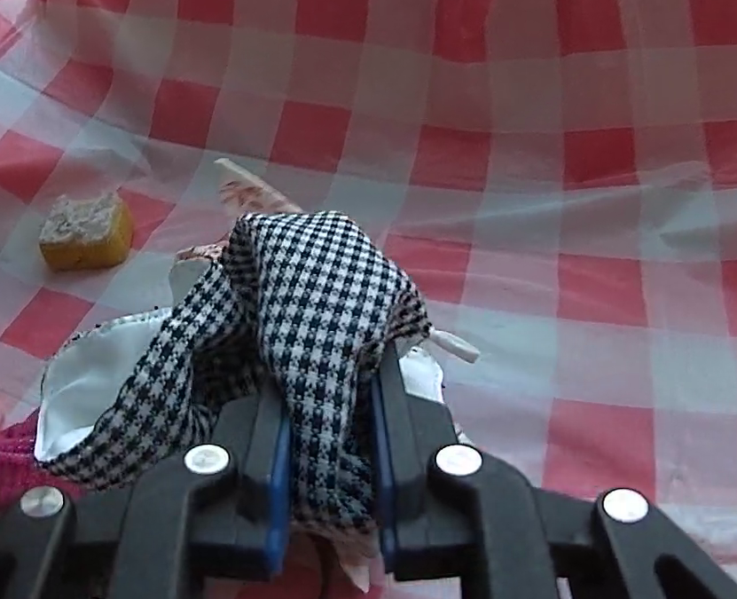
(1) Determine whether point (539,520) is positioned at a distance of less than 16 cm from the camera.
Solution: yes
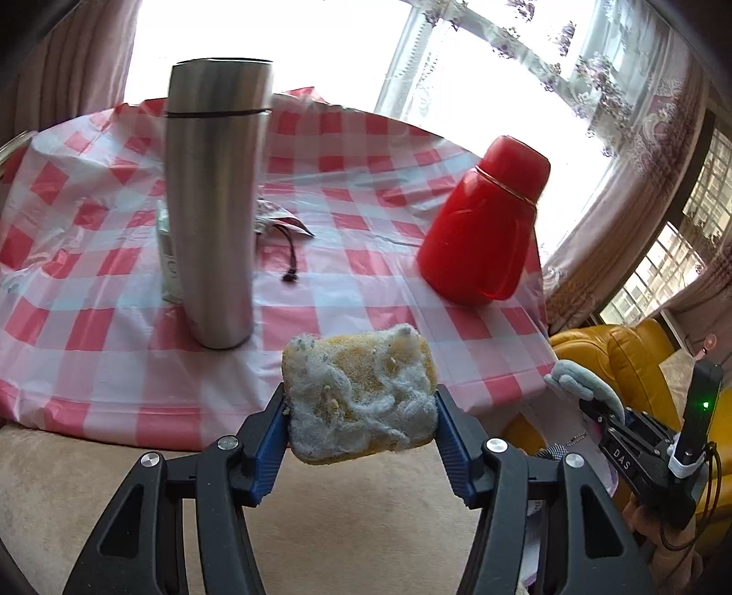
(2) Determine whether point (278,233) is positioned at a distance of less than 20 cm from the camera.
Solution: no
